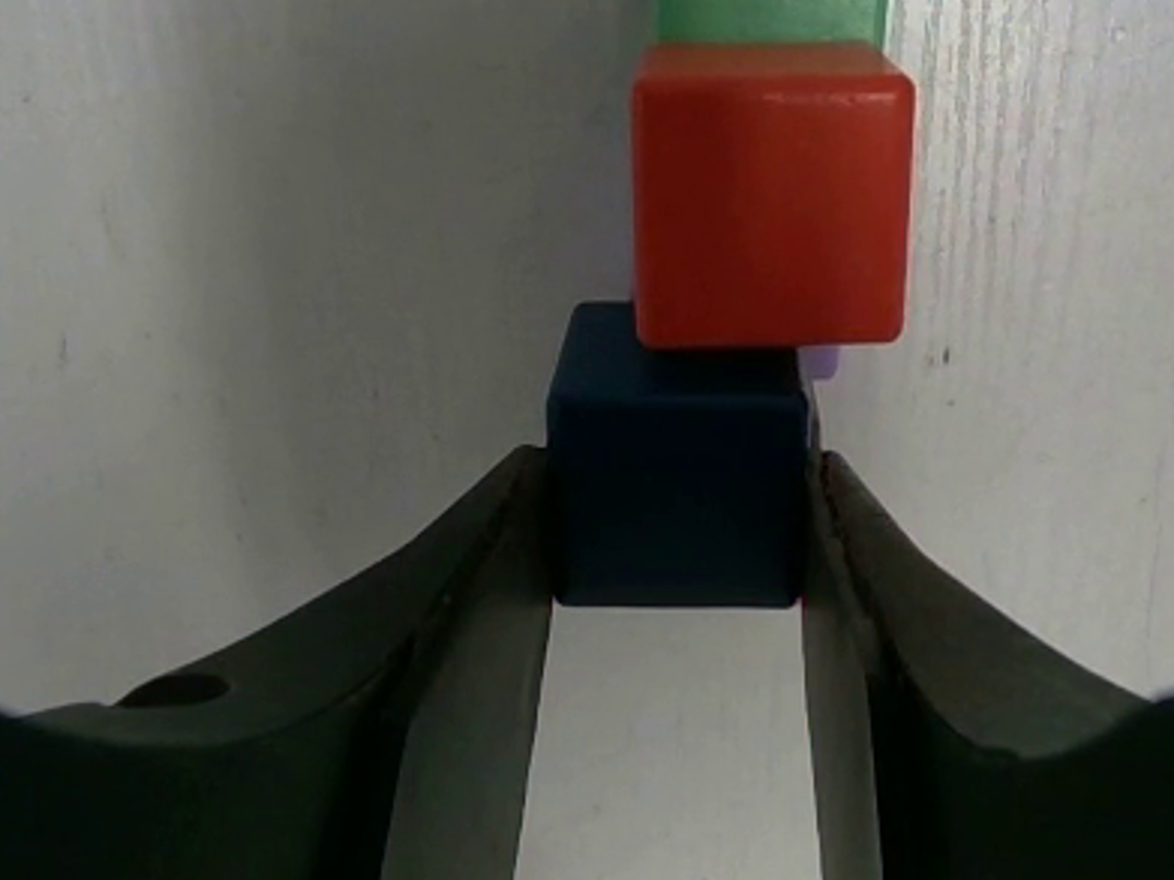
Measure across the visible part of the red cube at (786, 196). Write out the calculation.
Physical size ≈ 2.9 cm
Opposite edges: (635, 196), (908, 196)
Size in the image = 908 - 635 = 273 px
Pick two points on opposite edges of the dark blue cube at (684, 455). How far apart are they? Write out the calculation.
Physical size ≈ 3.0 cm
Opposite edges: (550, 455), (809, 455)
Size in the image = 809 - 550 = 259 px
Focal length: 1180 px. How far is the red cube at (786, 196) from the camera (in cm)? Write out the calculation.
Depth = focal length × physical size / size in the image = 1180 × 2.9 / 273 = 12.5 cm
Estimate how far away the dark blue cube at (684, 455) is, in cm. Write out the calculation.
Depth = focal length × physical size / size in the image = 1180 × 3.0 / 259 = 13.7 cm
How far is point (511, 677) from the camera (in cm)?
11.4
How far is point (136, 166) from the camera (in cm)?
18.1
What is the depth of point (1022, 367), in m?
0.197
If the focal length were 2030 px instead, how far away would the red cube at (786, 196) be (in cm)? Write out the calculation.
Depth = focal length × physical size / size in the image = 2030 × 2.9 / 273 = 21.6 cm
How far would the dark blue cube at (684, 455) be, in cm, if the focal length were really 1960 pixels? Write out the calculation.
Depth = focal length × physical size / size in the image = 1960 × 3.0 / 259 = 22.7 cm
